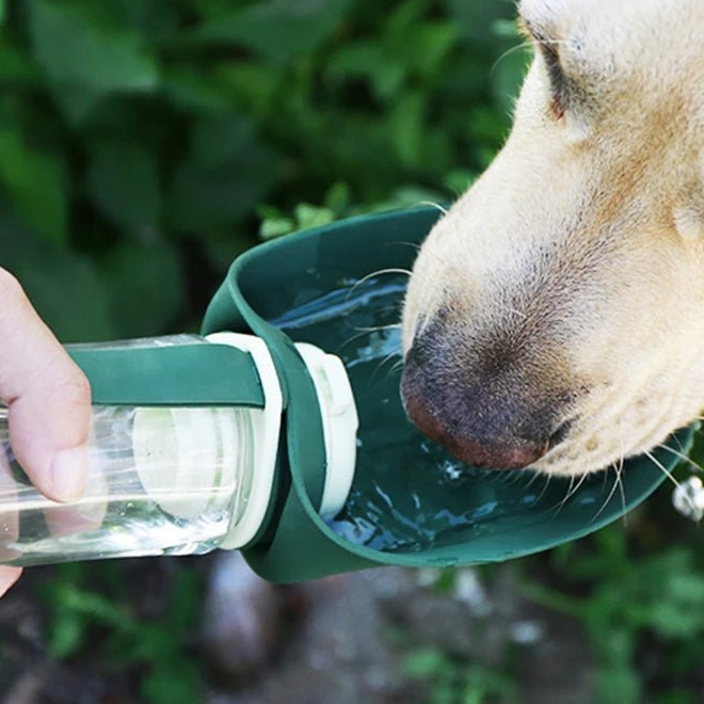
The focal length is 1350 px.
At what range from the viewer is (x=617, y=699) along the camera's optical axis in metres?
2.38

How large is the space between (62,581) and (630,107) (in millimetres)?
1487

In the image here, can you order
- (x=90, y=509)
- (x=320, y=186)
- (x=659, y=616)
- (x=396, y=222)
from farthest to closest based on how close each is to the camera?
(x=320, y=186), (x=659, y=616), (x=396, y=222), (x=90, y=509)

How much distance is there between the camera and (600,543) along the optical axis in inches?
99.8

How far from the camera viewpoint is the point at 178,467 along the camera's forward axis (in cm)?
147

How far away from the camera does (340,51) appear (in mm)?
2706

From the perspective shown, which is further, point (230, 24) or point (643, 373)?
point (230, 24)

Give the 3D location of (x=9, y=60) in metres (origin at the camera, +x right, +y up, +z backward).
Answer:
(-0.58, 0.49, -2.29)

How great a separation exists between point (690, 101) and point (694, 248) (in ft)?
0.61

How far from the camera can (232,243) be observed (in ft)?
8.72

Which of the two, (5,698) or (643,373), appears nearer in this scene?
(643,373)

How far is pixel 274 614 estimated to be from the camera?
8.39 ft

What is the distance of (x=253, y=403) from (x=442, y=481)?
37 centimetres

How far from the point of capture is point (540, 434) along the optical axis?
153cm

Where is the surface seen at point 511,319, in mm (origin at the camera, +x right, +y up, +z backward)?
(185, 38, -1552)

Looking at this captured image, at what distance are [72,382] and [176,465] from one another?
0.57 feet

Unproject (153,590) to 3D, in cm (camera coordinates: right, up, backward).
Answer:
(-38, -46, -260)

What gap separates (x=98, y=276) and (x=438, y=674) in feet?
3.11

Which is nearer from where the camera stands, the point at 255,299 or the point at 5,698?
the point at 255,299

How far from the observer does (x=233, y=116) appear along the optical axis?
101 inches

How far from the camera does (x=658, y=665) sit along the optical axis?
2523mm

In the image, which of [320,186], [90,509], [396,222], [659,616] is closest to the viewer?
[90,509]

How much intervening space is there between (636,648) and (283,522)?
130 cm
